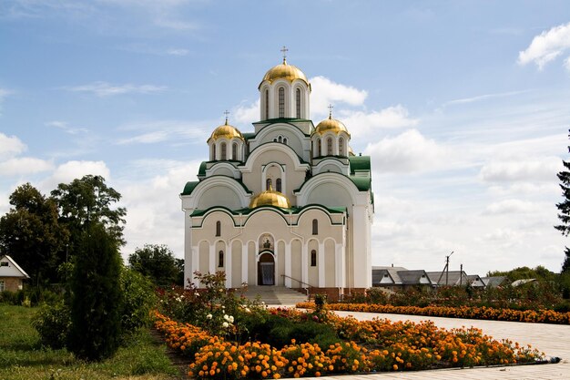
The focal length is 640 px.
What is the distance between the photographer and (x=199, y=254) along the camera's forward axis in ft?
118

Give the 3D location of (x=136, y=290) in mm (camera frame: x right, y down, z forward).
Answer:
(-2531, 1703, 10922)

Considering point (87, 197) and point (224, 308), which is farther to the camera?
point (87, 197)

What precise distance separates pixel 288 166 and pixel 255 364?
101 feet

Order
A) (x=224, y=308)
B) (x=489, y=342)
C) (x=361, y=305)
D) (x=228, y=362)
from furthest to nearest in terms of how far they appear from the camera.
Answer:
(x=361, y=305)
(x=224, y=308)
(x=489, y=342)
(x=228, y=362)

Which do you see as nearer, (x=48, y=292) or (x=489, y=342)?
(x=489, y=342)

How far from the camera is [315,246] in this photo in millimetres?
35000

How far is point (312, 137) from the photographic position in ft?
133

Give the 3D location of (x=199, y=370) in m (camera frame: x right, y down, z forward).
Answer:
(-1.11, 2.35, 8.39)

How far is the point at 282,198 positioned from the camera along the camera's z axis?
1430 inches

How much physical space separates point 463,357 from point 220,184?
30660 mm

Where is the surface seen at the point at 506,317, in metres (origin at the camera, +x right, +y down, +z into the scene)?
(6.44, 3.71, 18.67)

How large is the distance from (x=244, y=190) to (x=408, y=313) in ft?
61.6

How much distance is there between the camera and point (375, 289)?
28.2 metres

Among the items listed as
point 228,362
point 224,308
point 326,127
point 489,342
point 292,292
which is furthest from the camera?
point 326,127

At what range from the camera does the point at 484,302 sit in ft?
66.6

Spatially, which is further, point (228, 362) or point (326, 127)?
point (326, 127)

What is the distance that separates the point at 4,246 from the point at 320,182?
20.5 metres

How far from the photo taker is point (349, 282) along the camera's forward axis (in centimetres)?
3662

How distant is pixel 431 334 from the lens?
10.9m

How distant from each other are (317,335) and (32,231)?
3406cm

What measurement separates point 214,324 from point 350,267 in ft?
82.8

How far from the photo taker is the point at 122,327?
1080 centimetres
